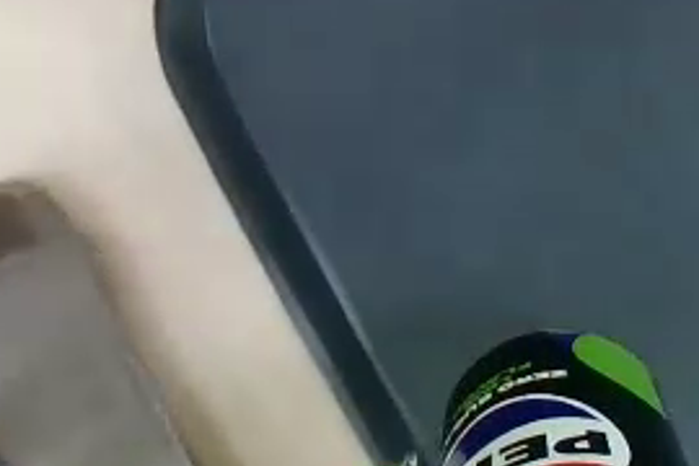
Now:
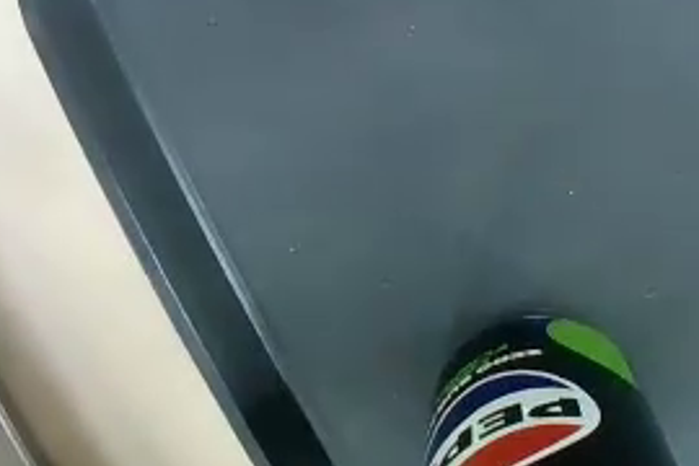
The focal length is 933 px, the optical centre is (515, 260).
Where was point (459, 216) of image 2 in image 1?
[510, 216]
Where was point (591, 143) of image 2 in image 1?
[607, 155]
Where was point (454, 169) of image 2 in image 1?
[504, 180]
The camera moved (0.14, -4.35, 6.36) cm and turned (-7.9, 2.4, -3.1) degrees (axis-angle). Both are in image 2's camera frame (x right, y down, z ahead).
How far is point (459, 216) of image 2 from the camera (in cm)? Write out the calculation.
Same point in image 1: (510, 216)
Lens distortion: small
Without the rotation = (510, 216) rotated by (7.9, -2.4, 3.1) degrees = (476, 84)
Disparity in y = 84 − 216 = -132 px
Pixels from centre = 84 − 260 = -176 px
Depth = (focal length × move down − pixels from centre × move ahead) / disparity = (933 × (-4.35) − (-176) × 6.36) / (-132) = (-4058.55 − (-1119.36)) / (-132) = -2939.19 / (-132) = 22.3 cm
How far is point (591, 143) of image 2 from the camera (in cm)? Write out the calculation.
Same point in image 1: (607, 155)
Lens distortion: small
Without the rotation = (607, 155) rotated by (7.9, -2.4, 3.1) degrees = (579, 27)
Disparity in y = 27 − 143 = -116 px
Pixels from centre = 27 − 260 = -233 px
Depth = (focal length × move down − pixels from centre × move ahead) / disparity = (933 × (-4.35) − (-233) × 6.36) / (-116) = (-4058.55 − (-1481.88)) / (-116) = -2576.67 / (-116) = 22.2 cm
